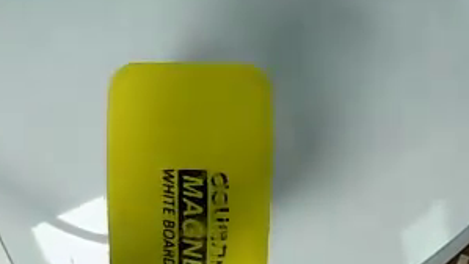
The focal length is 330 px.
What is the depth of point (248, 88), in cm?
9.2
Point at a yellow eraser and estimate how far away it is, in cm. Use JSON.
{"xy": [190, 124], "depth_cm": 9.0}
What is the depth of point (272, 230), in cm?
18.8
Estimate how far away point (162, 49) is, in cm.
17.7
